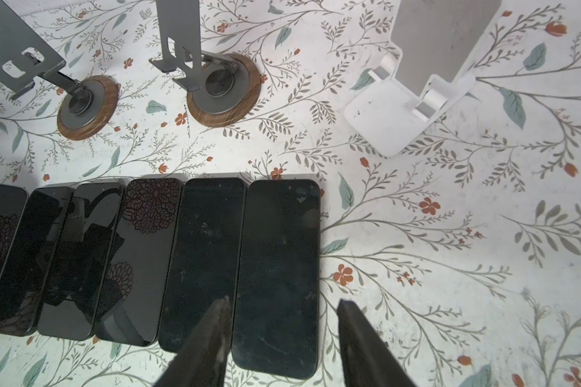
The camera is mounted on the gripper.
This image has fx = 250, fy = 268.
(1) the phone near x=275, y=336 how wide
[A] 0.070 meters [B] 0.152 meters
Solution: A
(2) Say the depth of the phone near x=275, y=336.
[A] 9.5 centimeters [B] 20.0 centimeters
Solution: B
